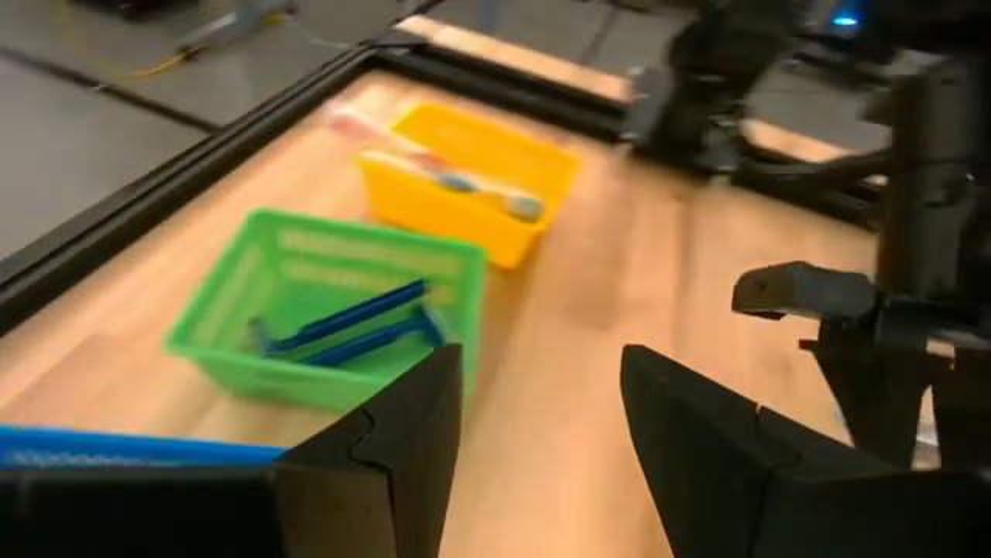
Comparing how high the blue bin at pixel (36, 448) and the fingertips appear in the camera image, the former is lower.
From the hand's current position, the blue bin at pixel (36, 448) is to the left.
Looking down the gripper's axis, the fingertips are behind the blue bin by 7 centimeters.
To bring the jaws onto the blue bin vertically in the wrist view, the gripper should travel 8 centimeters down.
